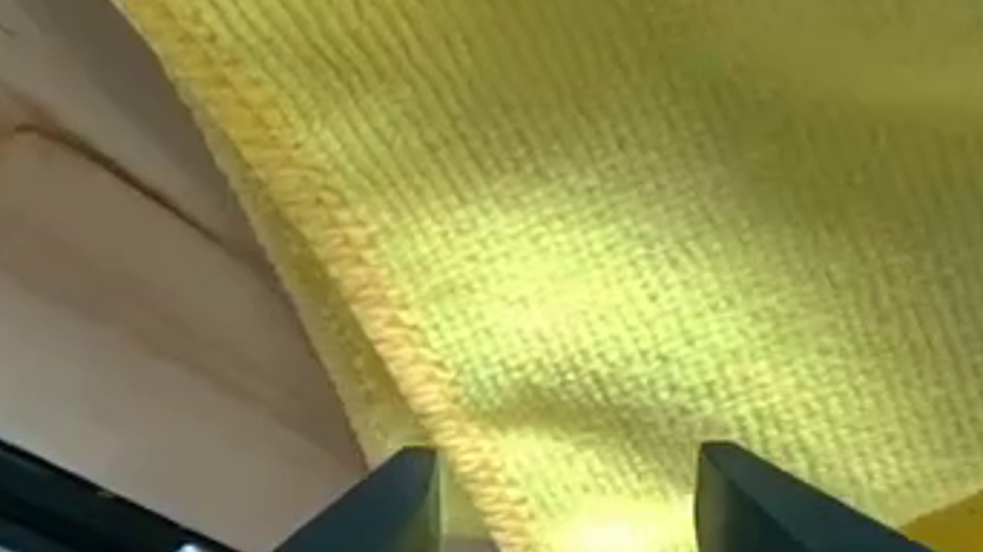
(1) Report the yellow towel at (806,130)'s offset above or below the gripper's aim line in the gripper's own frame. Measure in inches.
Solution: Up 1.5 inches
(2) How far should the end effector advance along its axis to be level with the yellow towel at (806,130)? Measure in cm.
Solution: About 1.5 centimeters
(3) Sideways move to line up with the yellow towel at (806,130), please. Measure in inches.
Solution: Right 1.1 inches
